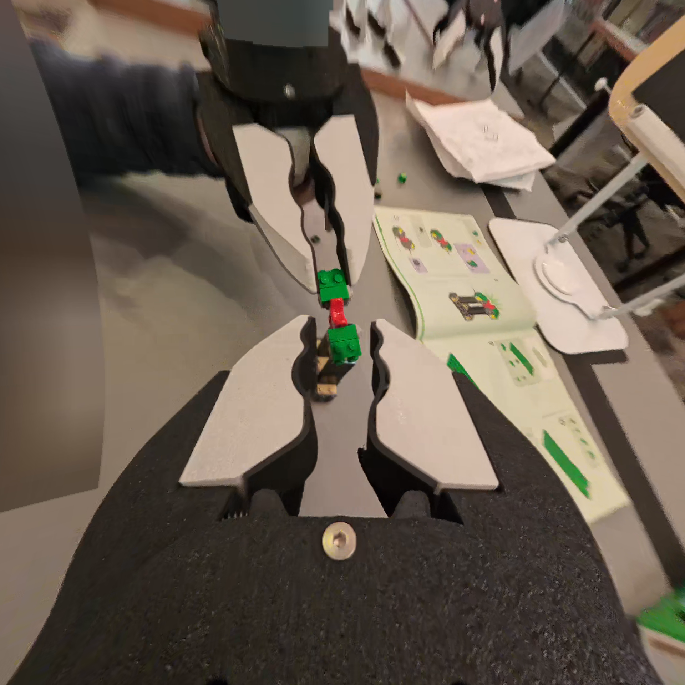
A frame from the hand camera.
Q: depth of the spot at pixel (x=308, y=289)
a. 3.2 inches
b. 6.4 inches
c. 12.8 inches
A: b
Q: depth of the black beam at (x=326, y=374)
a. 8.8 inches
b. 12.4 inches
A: a
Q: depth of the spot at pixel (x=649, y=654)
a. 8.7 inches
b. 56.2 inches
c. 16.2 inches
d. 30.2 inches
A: a
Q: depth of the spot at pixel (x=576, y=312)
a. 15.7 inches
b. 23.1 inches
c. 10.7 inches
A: a
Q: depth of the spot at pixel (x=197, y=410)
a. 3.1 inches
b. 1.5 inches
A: a
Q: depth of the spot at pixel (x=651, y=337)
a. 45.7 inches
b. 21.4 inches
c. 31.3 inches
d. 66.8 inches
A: d
